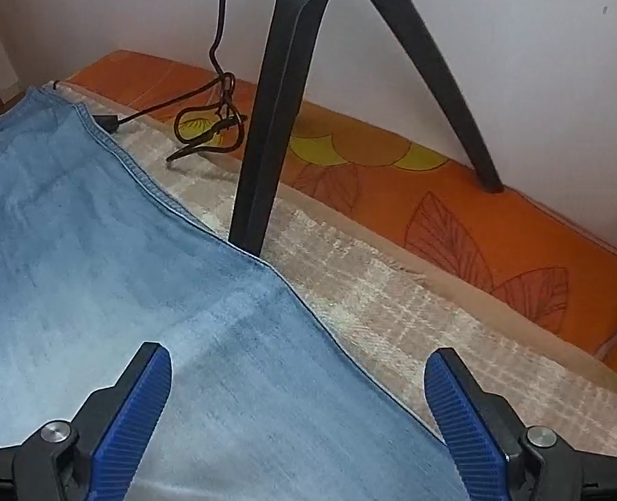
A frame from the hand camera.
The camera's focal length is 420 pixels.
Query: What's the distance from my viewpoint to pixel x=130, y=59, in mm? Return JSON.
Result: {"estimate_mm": 450}
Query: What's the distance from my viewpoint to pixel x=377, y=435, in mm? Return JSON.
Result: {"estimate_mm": 156}
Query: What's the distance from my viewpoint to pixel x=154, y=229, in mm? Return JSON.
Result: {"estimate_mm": 238}
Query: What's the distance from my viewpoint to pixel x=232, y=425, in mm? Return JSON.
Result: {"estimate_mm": 163}
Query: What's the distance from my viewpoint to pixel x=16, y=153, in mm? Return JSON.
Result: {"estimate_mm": 294}
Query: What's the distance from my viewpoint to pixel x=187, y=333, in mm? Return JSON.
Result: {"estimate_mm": 192}
